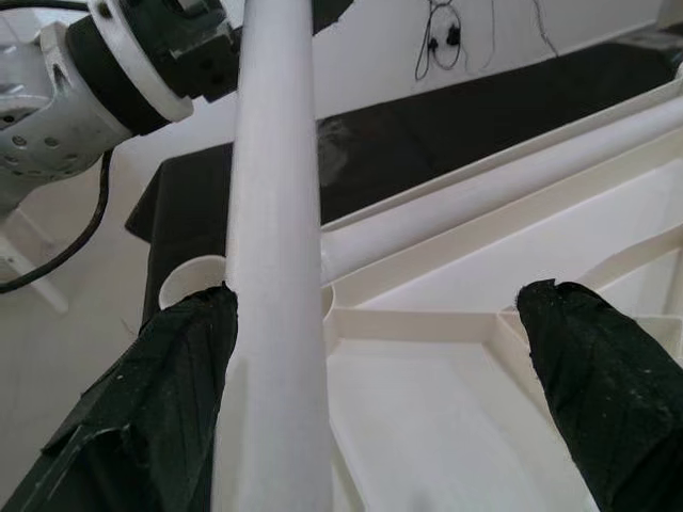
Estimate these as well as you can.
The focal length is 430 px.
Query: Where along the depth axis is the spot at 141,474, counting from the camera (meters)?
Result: About 0.062 m.
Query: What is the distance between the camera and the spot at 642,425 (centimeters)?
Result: About 6.3 cm.
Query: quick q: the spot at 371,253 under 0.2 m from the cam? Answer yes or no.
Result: No.
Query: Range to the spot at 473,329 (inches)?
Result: About 10.3 in.
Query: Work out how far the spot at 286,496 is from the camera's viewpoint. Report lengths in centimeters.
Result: About 11.6 cm.
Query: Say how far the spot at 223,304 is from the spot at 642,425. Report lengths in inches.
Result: About 3.1 in.
